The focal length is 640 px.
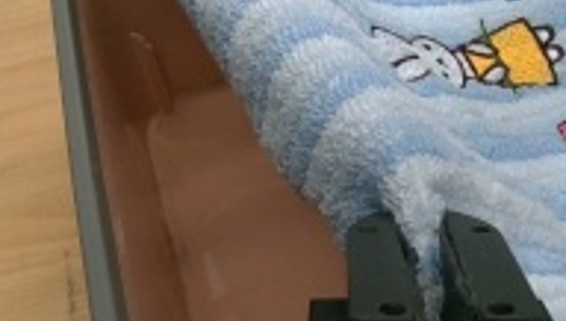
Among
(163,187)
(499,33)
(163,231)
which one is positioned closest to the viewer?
(499,33)

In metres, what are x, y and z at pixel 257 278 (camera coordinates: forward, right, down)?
(0.230, -0.009, 0.043)

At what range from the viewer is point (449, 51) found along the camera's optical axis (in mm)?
176

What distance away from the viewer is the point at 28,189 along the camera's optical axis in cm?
27.6

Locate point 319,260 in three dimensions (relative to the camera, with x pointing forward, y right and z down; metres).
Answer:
(0.233, 0.014, 0.037)

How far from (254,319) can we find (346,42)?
10.8cm

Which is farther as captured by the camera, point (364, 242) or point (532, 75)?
point (532, 75)

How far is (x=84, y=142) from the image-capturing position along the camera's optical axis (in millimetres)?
158

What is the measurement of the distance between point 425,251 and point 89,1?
0.582 feet

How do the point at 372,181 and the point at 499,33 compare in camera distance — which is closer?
the point at 372,181

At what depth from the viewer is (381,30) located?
174mm

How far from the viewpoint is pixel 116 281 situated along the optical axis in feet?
0.45

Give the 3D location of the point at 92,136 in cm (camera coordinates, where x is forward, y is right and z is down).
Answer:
(16.6, -4.6, -0.5)

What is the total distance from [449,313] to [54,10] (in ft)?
0.51

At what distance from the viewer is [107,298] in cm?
13.1

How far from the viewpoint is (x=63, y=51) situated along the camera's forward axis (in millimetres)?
184

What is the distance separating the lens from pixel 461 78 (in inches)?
6.71

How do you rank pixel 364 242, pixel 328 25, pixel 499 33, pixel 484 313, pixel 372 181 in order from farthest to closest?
pixel 499 33 → pixel 328 25 → pixel 372 181 → pixel 364 242 → pixel 484 313

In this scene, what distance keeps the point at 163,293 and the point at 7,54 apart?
0.672 feet

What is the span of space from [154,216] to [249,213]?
3.7 centimetres

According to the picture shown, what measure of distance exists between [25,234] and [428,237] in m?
0.20

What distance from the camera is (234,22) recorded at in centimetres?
16.0
